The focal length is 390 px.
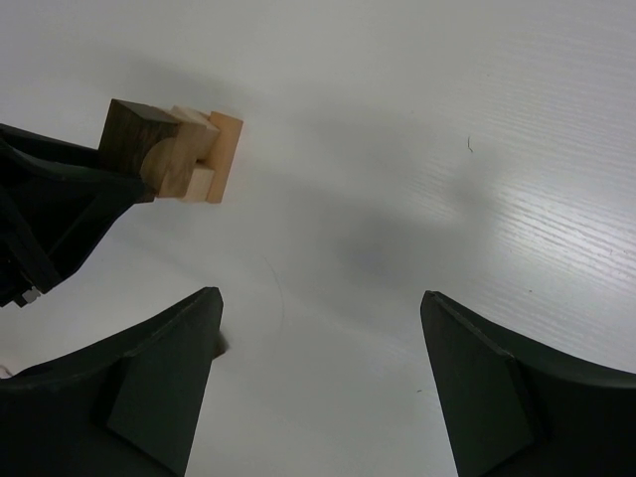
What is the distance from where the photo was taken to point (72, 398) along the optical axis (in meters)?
0.062

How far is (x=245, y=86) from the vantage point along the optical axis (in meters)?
0.326

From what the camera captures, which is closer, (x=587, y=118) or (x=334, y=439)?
(x=587, y=118)

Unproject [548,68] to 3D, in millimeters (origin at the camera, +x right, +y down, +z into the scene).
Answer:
(145, -115, 252)

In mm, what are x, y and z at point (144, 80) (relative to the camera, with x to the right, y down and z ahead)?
(-168, -151, 360)

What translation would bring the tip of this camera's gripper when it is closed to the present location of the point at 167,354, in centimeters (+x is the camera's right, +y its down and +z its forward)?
(-3.7, 0.7, -5.0)

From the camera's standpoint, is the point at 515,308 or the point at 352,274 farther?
the point at 352,274

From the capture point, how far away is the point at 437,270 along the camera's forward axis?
0.954ft

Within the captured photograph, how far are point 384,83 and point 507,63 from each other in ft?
0.275

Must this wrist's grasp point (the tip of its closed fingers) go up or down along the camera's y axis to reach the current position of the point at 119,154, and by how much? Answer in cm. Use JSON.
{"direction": "up", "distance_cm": 7.7}

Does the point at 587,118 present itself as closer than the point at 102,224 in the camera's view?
No

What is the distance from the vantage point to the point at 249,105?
0.327m

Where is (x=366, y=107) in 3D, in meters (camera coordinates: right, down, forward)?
(0.031, -0.103, 0.295)

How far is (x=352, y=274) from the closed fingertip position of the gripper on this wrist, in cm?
16.7

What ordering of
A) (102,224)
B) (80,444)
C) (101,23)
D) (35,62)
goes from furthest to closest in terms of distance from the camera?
(35,62), (101,23), (102,224), (80,444)

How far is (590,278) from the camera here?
0.258 metres

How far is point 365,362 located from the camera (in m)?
0.319

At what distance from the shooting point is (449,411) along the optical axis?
0.381ft

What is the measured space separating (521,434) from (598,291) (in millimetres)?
233

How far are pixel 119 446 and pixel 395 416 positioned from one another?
276 millimetres

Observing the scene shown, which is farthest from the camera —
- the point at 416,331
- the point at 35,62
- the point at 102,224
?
the point at 35,62

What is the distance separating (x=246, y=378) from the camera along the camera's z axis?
0.359 metres

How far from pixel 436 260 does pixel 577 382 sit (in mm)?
232

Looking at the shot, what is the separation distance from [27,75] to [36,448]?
491 millimetres

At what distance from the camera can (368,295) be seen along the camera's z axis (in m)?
0.311

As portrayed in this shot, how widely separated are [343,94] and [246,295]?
188mm

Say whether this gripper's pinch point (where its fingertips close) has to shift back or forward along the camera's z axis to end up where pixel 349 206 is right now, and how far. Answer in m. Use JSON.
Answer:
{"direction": "forward", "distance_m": 0.159}
